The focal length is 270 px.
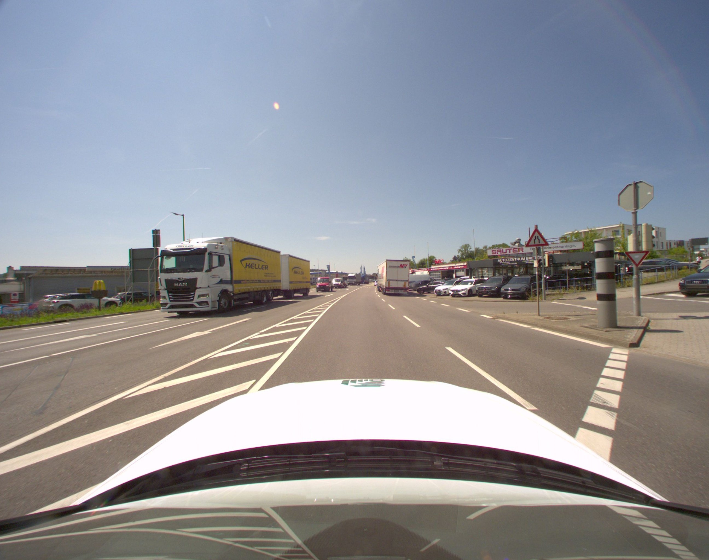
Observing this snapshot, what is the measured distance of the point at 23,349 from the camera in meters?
7.31

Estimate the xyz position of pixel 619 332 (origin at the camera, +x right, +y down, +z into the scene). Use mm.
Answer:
(6728, 1382, 6876)

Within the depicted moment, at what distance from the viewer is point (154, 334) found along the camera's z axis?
8.57 meters

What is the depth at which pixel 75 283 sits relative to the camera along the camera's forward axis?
28271mm

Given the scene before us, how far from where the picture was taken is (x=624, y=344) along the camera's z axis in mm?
6052

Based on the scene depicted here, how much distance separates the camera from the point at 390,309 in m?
15.0

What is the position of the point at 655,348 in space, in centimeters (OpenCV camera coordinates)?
(634, 148, 568)

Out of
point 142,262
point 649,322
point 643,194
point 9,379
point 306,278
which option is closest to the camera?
point 9,379

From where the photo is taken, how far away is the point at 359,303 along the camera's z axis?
63.0 ft

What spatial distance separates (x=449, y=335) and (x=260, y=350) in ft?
16.6

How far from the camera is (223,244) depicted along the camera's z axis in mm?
13984

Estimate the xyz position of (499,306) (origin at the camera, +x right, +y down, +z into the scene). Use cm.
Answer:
(808, 160, 1532)

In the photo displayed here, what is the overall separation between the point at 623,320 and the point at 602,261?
2.33m

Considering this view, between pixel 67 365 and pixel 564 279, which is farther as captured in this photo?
pixel 564 279

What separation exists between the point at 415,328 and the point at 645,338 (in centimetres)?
559

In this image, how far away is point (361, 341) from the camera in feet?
23.0

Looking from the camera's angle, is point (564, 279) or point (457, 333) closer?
point (457, 333)

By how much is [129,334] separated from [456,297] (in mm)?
21526

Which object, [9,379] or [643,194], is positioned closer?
[9,379]

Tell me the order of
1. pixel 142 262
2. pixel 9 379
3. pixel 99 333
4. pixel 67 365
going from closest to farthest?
pixel 9 379 → pixel 67 365 → pixel 99 333 → pixel 142 262

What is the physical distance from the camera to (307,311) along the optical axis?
1361 cm

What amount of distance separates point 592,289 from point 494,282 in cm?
626

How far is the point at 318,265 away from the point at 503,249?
53.4 meters
